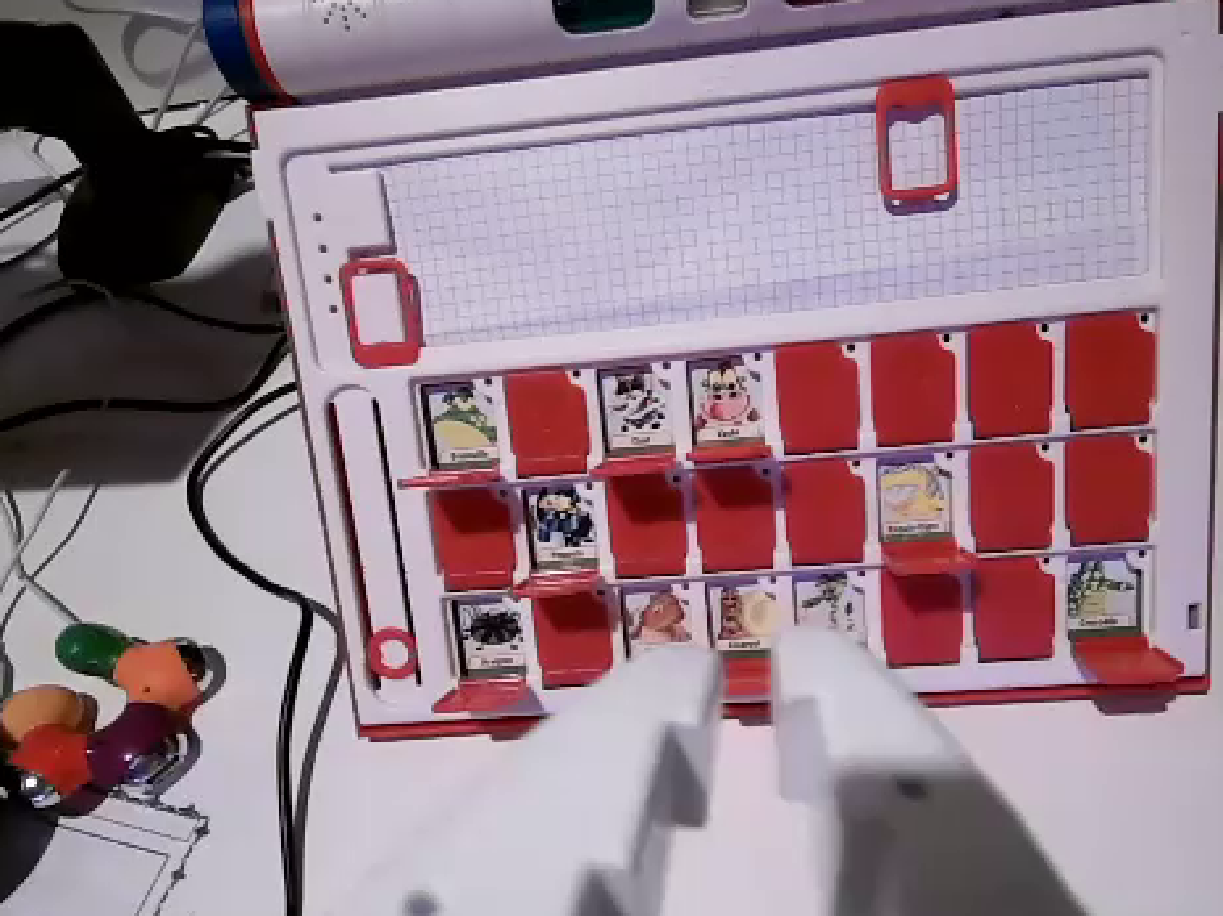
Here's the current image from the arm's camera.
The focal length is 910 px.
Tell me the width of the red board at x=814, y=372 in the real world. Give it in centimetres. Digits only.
2.6
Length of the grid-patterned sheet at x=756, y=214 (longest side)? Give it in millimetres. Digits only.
240
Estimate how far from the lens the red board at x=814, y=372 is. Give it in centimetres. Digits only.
30.6
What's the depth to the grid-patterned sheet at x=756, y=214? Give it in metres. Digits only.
0.297
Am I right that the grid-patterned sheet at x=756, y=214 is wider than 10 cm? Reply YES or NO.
NO
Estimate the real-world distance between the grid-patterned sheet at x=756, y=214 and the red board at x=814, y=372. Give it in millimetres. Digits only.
54
